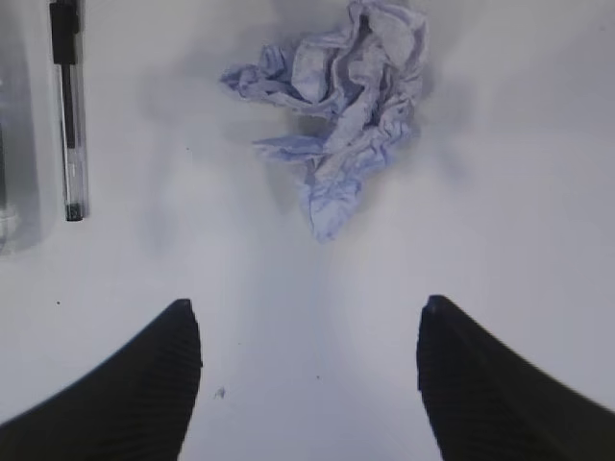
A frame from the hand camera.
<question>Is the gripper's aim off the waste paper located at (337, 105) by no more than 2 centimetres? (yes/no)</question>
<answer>no</answer>
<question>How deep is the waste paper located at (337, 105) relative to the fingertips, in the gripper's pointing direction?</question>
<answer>about 11.0 centimetres</answer>
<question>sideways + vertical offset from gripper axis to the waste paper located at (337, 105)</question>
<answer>right: 1.7 centimetres, then up: 3.0 centimetres</answer>
